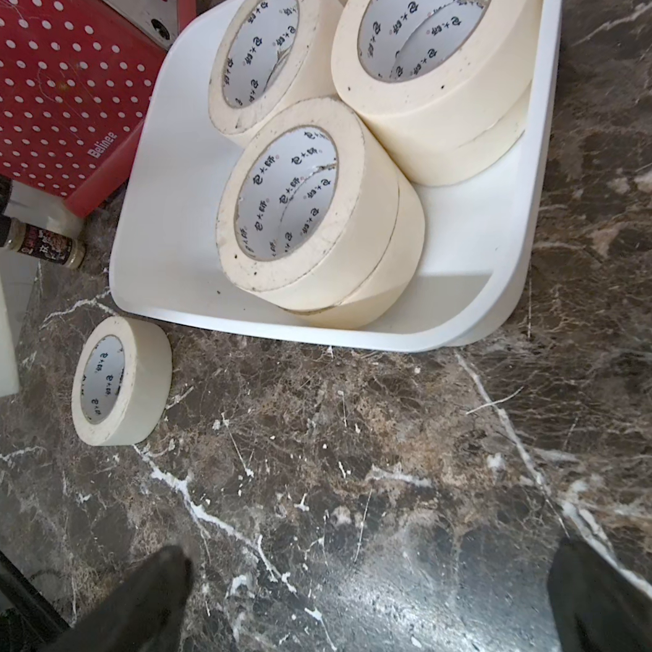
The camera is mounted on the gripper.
Looking at a transparency of this image from its reverse side, is the shallow white plastic box near (171, 282) to the left or right?
right
Suppose the picture is shown in a mirror. Does the shallow white plastic box near (171, 282) then appear on the right?
yes
